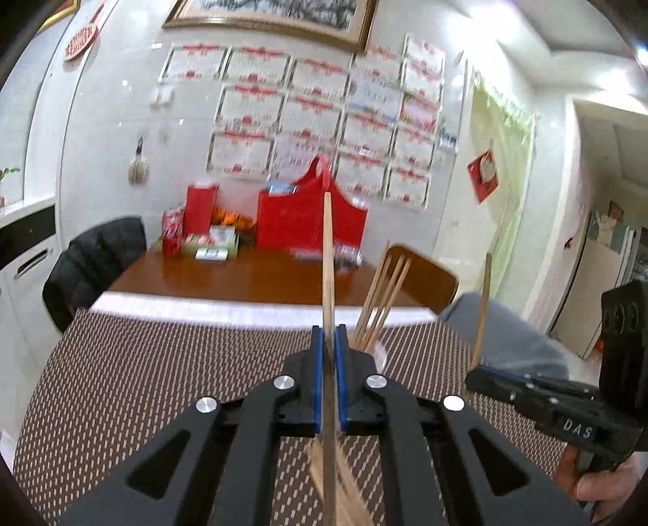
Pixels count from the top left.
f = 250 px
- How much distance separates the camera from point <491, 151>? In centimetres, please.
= 138.3
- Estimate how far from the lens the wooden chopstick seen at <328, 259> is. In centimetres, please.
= 16.0
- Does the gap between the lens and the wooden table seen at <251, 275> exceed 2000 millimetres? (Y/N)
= N
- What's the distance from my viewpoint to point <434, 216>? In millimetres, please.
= 1312
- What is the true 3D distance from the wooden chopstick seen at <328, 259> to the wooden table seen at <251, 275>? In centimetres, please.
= 53.9
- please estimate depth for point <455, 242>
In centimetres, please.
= 157.9
